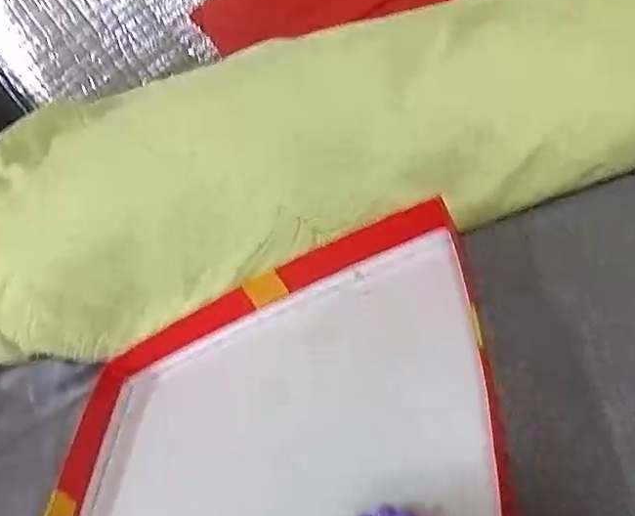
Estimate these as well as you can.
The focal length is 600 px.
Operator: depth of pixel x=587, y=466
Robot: ~18.7 centimeters
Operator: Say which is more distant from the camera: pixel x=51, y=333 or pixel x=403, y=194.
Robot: pixel x=51, y=333
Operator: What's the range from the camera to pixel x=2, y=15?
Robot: ~91.3 centimeters
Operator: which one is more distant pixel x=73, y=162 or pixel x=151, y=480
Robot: pixel x=73, y=162
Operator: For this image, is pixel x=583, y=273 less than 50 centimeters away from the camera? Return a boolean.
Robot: true
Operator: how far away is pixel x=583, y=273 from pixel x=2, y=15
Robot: ~104.2 centimeters
